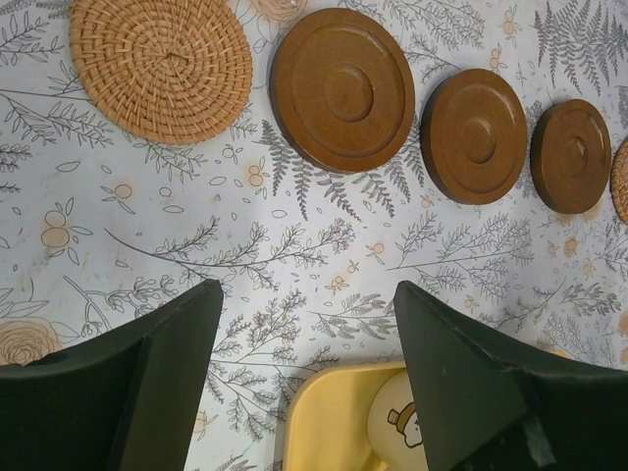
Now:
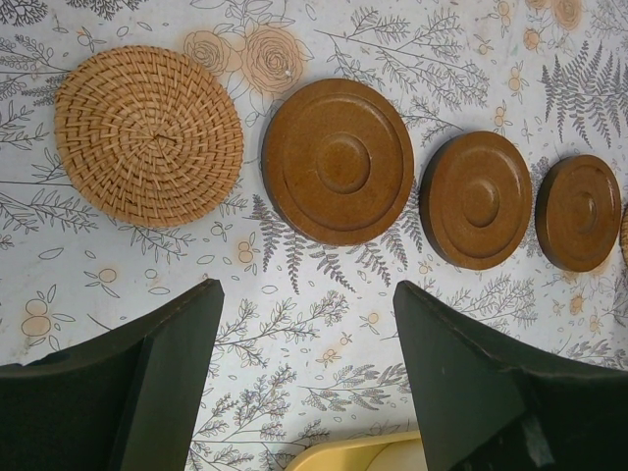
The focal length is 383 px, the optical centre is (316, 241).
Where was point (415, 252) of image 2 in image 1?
[417, 186]
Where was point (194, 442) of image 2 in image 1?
[210, 362]
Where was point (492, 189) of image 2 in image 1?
[489, 128]
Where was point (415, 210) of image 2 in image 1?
[416, 145]
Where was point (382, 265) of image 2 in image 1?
[386, 196]
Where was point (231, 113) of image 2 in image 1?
[240, 36]
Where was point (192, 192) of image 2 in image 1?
[205, 111]
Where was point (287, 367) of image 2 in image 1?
[297, 292]
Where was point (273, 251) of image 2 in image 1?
[282, 176]
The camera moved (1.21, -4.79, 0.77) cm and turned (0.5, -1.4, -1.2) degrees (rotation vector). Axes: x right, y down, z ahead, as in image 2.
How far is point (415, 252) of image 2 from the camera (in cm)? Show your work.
Same point in image 1: (417, 186)
Lens distortion: small
With the camera's turn undone = (417, 186) rotated by (-0.5, 1.4, 1.2) degrees = (428, 191)
Shift in y = 191 - 252 = -61 px
Pixels from centre = 191 - 241 = -50 px
Depth = (focal length * move down - pixels from centre * move ahead) / shift = (383 * (-4.79) - (-50) * 0.77) / (-61) = (-1834.57 - (-38.5)) / (-61) = -1796.07 / (-61) = 29.4 cm
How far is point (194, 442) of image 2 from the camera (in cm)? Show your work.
Same point in image 1: (210, 362)
Lens distortion: small
With the camera's turn undone = (210, 362) rotated by (-0.5, 1.4, 1.2) degrees = (217, 363)
Shift in y = 363 - 442 = -79 px
Pixels from centre = 363 - 241 = 122 px
Depth = (focal length * move down - pixels from centre * move ahead) / shift = (383 * (-4.79) - 122 * 0.77) / (-79) = (-1834.57 - 93.94) / (-79) = -1928.51 / (-79) = 24.4 cm
